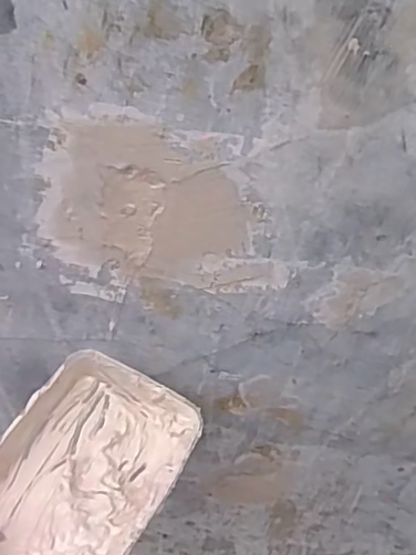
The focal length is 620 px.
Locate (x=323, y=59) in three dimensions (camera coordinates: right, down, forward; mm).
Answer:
(65, -121, 339)

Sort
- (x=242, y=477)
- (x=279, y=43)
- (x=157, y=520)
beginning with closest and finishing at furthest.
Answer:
(x=279, y=43) < (x=242, y=477) < (x=157, y=520)

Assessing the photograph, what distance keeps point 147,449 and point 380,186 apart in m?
0.269

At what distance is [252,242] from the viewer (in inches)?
17.16

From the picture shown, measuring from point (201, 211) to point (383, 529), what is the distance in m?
0.534

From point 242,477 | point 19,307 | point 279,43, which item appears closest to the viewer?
point 279,43

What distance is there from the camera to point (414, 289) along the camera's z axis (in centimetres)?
46.1

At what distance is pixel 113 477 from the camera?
0.470m

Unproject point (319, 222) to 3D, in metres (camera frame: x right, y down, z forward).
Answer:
(0.077, -0.037, 0.420)

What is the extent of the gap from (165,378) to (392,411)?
0.713 ft

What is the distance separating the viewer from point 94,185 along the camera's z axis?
41.0 cm

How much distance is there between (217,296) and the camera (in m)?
0.475

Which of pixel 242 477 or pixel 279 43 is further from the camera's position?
pixel 242 477

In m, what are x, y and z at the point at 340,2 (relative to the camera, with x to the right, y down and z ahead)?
(0.070, -0.143, 0.318)

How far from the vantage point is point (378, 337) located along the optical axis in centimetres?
50.0

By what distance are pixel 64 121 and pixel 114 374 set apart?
198mm

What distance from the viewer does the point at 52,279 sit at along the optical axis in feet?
1.555

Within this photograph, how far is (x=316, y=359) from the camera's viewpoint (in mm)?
526

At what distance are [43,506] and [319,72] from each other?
1.135 feet

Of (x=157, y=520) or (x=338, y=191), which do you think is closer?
(x=338, y=191)

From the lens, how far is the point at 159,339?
514 mm

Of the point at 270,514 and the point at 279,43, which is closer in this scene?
the point at 279,43

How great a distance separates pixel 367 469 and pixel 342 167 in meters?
0.395
